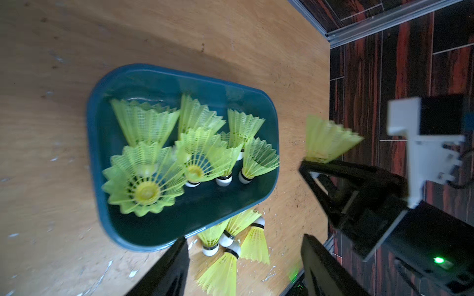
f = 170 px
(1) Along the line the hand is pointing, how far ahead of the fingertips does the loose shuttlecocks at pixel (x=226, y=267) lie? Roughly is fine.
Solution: 4 inches
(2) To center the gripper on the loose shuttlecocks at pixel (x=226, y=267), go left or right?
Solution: left
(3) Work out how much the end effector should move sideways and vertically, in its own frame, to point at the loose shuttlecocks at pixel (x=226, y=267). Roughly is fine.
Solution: left by 1 inch, down by 8 inches
